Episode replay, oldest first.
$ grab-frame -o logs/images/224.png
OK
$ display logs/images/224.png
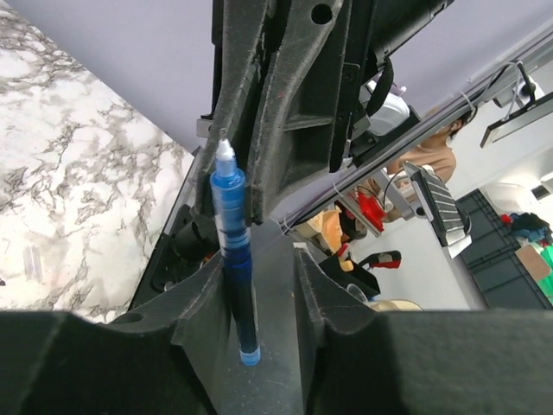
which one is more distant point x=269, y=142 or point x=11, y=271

Point x=11, y=271.

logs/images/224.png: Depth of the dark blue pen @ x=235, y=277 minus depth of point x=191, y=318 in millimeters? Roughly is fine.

43 mm.

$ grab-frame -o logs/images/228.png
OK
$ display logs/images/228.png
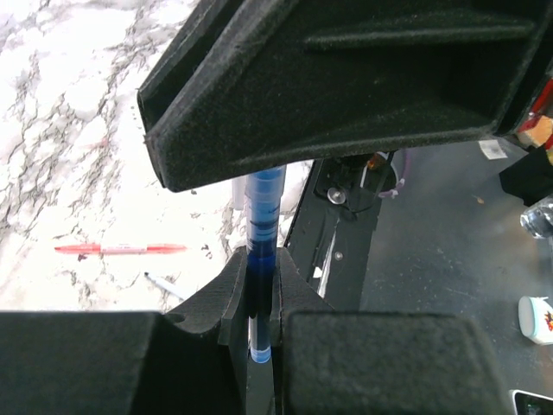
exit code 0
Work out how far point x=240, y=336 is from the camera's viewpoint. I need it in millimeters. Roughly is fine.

83 mm.

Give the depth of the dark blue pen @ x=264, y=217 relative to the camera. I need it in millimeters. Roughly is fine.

99 mm.

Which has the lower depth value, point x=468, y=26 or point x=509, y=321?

Point x=468, y=26.

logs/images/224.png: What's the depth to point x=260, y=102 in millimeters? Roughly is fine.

107 mm.

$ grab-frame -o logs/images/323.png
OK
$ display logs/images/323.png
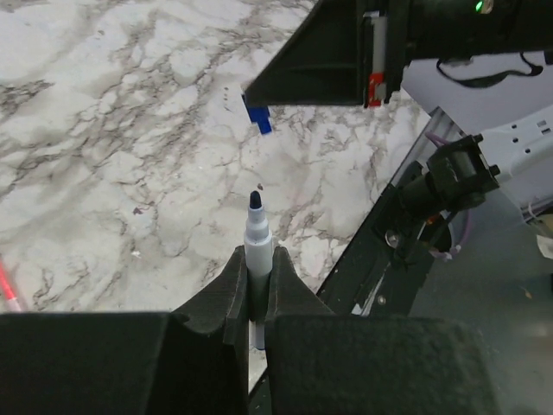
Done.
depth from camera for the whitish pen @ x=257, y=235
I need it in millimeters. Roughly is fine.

104 mm.

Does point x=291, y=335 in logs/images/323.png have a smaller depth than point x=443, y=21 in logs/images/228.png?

Yes.

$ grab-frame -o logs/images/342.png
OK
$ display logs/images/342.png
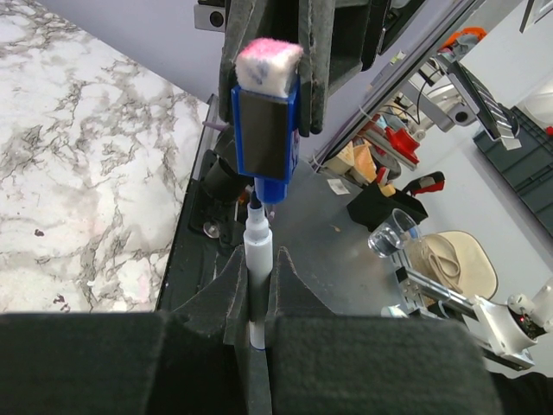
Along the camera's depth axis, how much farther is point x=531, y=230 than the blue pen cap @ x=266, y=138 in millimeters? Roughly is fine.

1954 mm.

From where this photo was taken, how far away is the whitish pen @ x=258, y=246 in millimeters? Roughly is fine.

106 mm.

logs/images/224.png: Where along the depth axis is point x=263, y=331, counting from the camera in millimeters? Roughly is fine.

635 mm.

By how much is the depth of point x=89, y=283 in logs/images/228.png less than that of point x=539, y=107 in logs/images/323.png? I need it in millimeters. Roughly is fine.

271 mm.

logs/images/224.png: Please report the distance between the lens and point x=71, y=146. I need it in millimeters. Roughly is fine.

532 mm.

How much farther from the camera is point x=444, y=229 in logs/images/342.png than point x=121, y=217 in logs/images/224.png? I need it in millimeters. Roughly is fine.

1969 mm.

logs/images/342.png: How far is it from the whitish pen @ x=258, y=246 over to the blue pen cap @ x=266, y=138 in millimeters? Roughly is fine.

42 mm.

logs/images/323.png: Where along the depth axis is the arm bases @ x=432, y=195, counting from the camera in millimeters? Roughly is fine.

491 mm.

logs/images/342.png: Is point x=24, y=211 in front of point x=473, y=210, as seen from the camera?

Yes.

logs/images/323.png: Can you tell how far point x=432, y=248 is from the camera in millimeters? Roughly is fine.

540 mm.

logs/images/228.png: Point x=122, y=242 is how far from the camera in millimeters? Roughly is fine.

390 mm.

